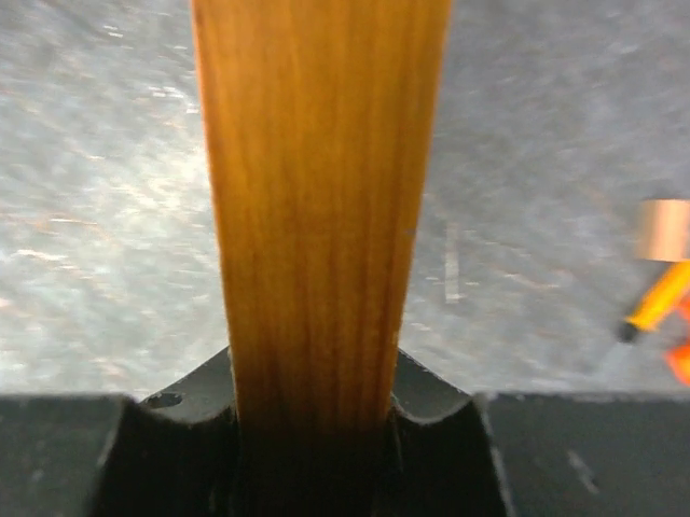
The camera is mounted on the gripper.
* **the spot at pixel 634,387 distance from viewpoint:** 43 centimeters
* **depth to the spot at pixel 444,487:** 5 centimeters
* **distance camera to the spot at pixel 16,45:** 37 centimeters
